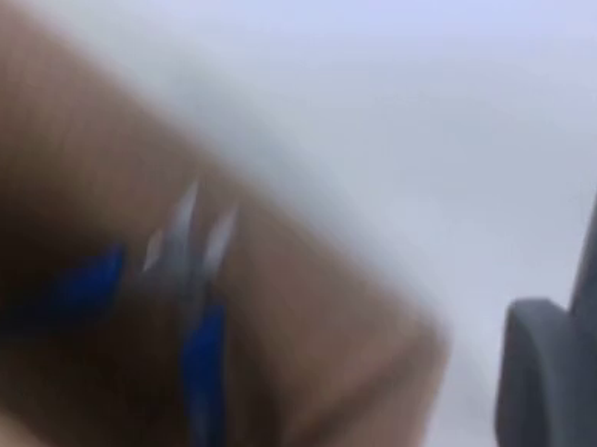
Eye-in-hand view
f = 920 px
[request] Depth-wise, point (x=582, y=413) or point (x=48, y=0): which comes first? Tell me briefly.
[reply] Point (x=582, y=413), it seems.
[request] distance camera point (x=181, y=164)
Answer in a sentence.
[reply] The depth is 32.6 cm.
[request] How much farther into the scene does point (x=354, y=88) lie than point (x=96, y=238)? Tell me briefly.
[reply] Around 6.2 cm deeper.
[request] distance from camera to point (x=499, y=236)? Tell me briefly.
[reply] About 42.0 cm from the camera.
